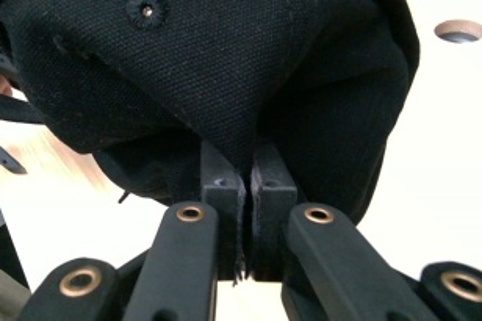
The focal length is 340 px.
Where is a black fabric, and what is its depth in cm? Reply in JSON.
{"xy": [179, 46], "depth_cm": 7.4}
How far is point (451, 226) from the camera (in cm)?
24.7
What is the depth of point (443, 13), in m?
0.40
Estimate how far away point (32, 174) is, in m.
0.40
